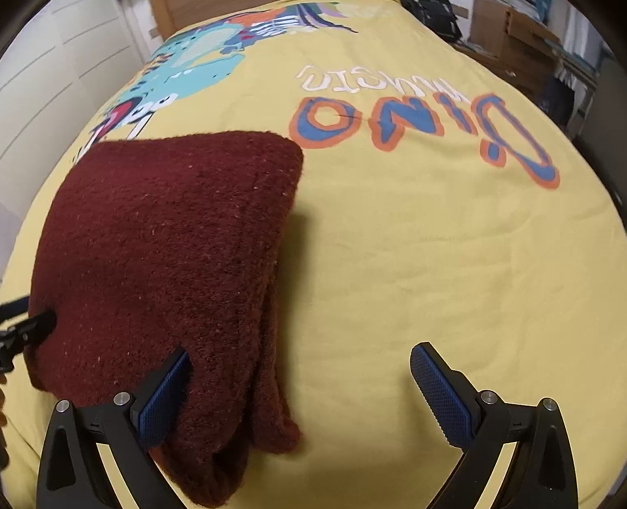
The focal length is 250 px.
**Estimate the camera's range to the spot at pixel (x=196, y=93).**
roughly 36.0 cm

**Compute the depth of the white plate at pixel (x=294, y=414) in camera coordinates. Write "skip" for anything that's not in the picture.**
skip

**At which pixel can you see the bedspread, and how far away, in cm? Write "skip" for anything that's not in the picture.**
(x=434, y=257), 16.1 cm

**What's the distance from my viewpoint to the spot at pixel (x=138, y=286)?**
roughly 10.3 cm

